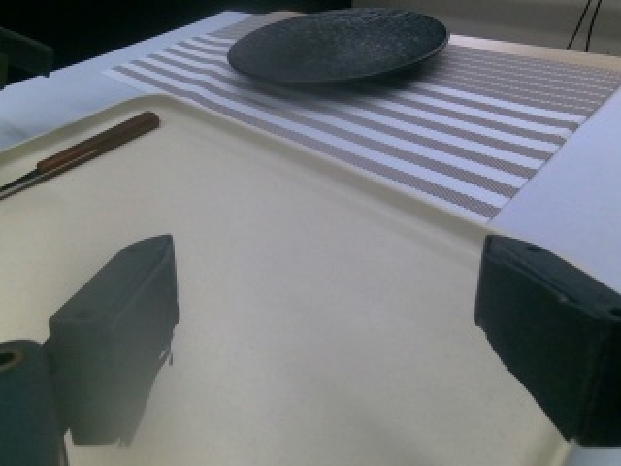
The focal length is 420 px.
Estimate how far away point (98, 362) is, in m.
0.065
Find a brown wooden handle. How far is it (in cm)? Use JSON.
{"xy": [144, 121], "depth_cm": 33.7}
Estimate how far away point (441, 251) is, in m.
0.200
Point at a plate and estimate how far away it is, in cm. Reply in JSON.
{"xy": [354, 43], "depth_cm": 43.0}
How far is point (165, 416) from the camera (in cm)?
15.4
